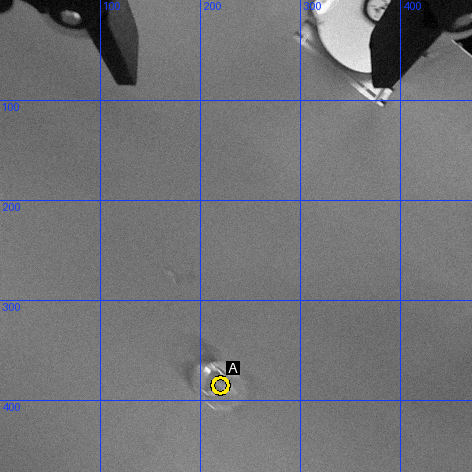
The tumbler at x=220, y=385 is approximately 6.8 cm in width.
